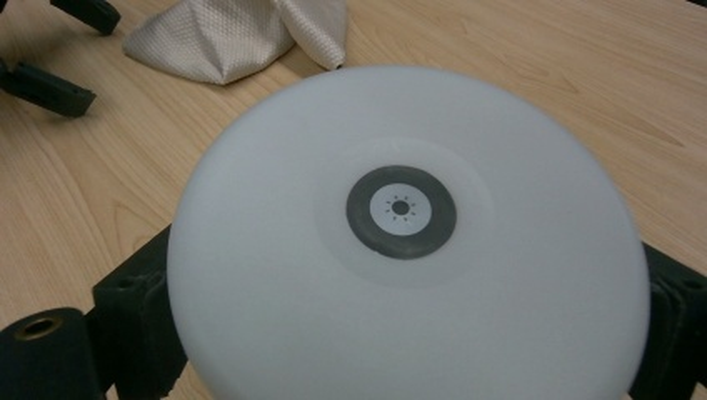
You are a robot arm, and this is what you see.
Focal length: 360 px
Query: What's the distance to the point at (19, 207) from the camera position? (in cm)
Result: Roughly 20.3 cm from the viewpoint.
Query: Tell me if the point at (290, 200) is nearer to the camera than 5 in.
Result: Yep.
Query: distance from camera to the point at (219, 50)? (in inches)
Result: I'd say 9.9 in.
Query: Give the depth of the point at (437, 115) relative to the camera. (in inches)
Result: The camera is 2.9 in from the point at (437, 115).
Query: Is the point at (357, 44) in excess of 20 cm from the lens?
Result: Yep.
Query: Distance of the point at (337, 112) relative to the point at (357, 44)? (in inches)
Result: I get 9.5 in.
